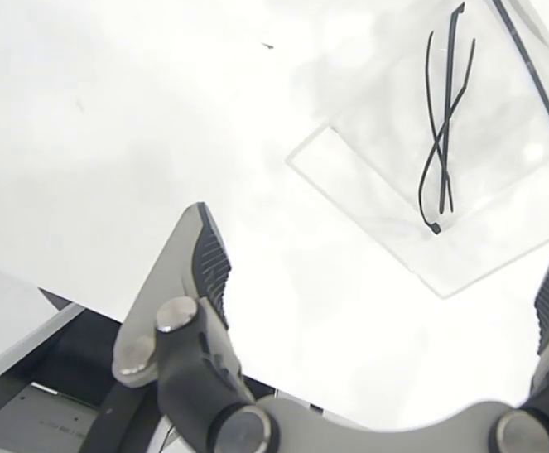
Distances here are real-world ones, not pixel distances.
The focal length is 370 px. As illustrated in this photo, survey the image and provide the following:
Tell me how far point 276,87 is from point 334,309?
0.15 m

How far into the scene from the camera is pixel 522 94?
0.13 m

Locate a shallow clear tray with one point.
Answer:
[488,235]

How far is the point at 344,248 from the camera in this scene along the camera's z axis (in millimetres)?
213

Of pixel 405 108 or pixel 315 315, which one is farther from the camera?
pixel 315 315

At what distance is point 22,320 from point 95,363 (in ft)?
3.73

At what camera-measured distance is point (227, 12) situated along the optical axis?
0.504 feet

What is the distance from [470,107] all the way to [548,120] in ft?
0.12

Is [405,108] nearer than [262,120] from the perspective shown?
Yes

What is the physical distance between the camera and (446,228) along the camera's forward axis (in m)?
0.18

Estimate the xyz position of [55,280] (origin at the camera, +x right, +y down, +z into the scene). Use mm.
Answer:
(-134, 31, 303)

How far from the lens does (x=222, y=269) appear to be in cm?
12.2

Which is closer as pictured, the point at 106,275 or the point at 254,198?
the point at 254,198

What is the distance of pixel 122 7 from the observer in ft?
0.55

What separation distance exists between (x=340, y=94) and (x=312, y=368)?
21.5 centimetres

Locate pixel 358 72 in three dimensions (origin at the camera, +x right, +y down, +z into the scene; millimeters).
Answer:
(35, -66, 149)

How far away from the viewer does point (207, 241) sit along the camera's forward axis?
11.9 centimetres

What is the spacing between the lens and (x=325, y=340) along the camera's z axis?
0.27m
